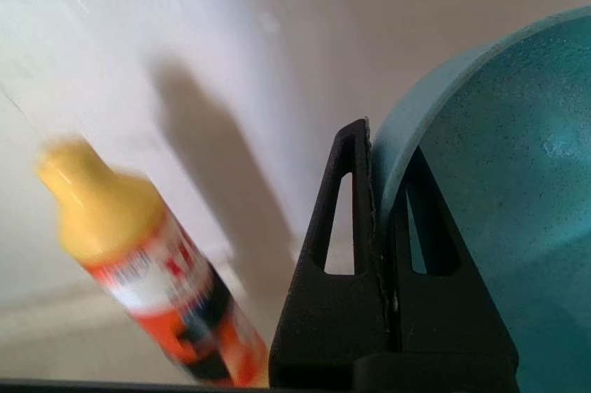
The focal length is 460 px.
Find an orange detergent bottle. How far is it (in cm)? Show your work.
Position in the image: (123, 237)
Opposite edges: (120, 302), (188, 237)
Size in pixels = √((188 - 120)² + (302 - 237)²) = 94 px
Real size ≈ 5.1 cm
Distance = focal length · real size / size in pixels = 460 · 5.1 / 94 = 25.0 cm
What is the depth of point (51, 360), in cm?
43.5
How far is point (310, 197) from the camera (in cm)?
39.2
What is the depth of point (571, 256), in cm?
17.7
